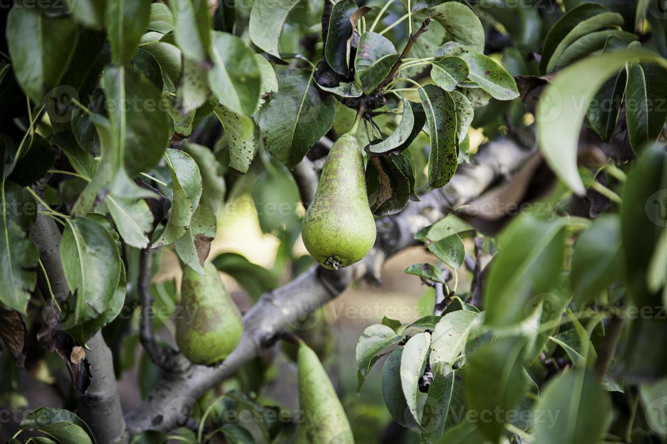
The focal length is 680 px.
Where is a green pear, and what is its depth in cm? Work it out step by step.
Pixel: (340, 209)
Edge pixels: (335, 269), (348, 133)
Apparent size = sqrt((348 - 335)**2 + (269 - 133)**2) = 137 px
Physical size ~ 10.3 cm
Depth = focal length * physical size / apparent size = 680 * 10.3 / 137 = 51.1 cm
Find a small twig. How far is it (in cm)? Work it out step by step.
Pixel: (147, 323)
Edge pixels: (142, 249), (163, 371)
Apparent size = sqrt((163 - 142)**2 + (371 - 249)**2) = 124 px
Physical size ~ 13.2 cm
Depth = focal length * physical size / apparent size = 680 * 13.2 / 124 = 72.4 cm
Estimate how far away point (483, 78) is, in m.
0.538
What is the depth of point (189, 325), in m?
0.685
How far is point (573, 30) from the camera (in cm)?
63.1
